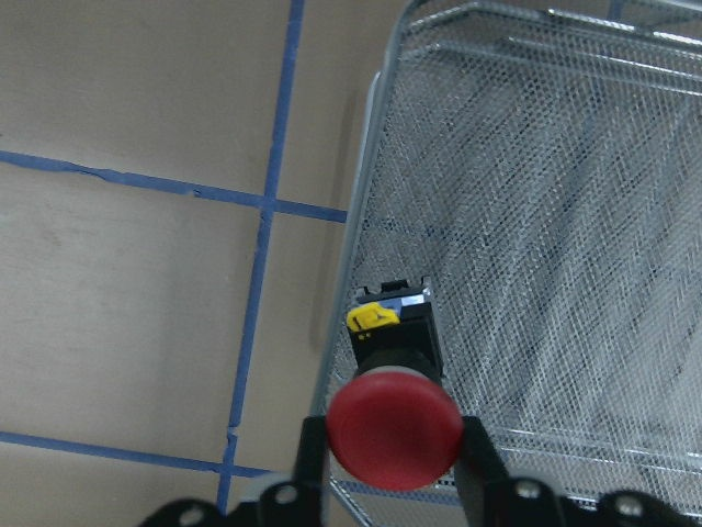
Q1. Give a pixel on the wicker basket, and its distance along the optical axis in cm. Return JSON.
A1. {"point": null, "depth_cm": null}

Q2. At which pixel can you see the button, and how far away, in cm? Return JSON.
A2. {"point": [395, 432], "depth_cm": 14}

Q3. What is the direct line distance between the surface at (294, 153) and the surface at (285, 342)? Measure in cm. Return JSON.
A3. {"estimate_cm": 16}

